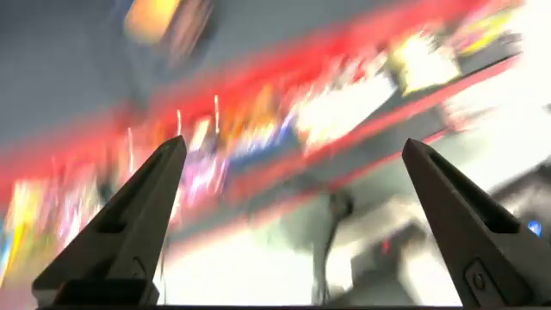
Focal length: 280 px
**Question:** what depth is point (207, 25) at
(in centimetres)
**Answer:** 27.5

**Question:** I'd like to know how much farther point (55, 246) is than point (285, 21) from where the camera is. (in centimetres)
**Answer:** 34.7

**Question:** What is the distance between the camera and point (82, 155)? (in centimetres)
**Answer:** 30.5

**Question:** In this picture, how far from the camera is point (305, 43)? (in centimetres)
**Answer:** 29.5

**Question:** In this picture, how far from the camera is point (536, 149)? (in centimetres)
**Answer:** 121.6

**Question:** Next, the distance between point (207, 25) and point (262, 52). (in centimetres)
**Answer:** 6.0

**Question:** What's the distance from my viewpoint to point (262, 52)? (in centimetres)
**Answer:** 29.3

